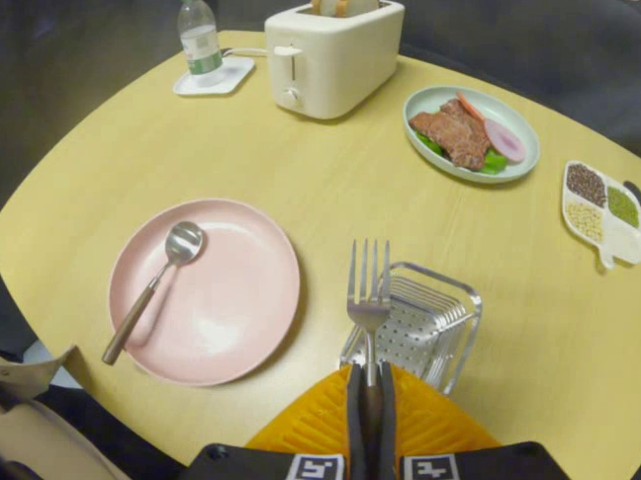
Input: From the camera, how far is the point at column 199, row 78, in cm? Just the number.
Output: 49
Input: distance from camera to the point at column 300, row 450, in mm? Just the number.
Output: 76
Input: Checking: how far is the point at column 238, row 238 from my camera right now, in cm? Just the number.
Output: 34
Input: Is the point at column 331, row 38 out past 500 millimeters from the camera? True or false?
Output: false
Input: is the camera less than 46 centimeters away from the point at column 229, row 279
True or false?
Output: true
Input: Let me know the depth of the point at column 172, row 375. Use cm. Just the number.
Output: 25
